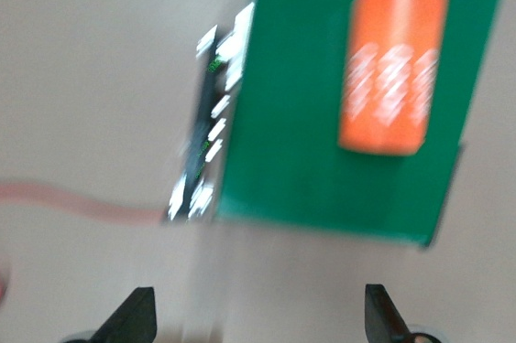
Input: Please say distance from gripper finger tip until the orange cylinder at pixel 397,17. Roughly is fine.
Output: about 16 cm
